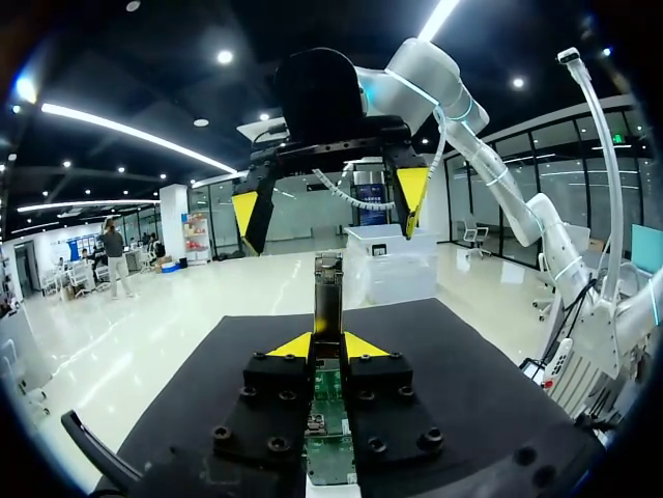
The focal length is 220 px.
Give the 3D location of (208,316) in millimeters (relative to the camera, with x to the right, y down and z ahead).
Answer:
(-1539, 792, 2286)

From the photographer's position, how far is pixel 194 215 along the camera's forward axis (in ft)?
16.995

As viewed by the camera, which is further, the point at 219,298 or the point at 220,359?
the point at 219,298

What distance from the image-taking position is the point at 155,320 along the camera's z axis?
2.082 meters

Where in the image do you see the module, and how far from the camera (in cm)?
(329,295), 12.0 cm

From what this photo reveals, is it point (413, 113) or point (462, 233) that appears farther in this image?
point (462, 233)

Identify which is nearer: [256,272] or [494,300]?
[494,300]

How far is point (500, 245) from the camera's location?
145.53 inches

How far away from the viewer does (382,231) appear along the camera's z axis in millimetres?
2880

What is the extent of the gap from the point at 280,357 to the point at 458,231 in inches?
231.47

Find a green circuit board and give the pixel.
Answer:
[329, 415]

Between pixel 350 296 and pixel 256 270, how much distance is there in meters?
2.541

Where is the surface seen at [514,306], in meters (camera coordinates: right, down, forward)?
(2.032, 0.608, 1.775)

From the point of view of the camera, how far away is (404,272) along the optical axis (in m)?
2.303

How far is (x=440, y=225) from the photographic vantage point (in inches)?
200.30

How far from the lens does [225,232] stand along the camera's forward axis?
545.4 centimetres

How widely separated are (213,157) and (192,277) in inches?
106.52

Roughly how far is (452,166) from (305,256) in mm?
4438

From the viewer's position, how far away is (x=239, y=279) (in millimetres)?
3754
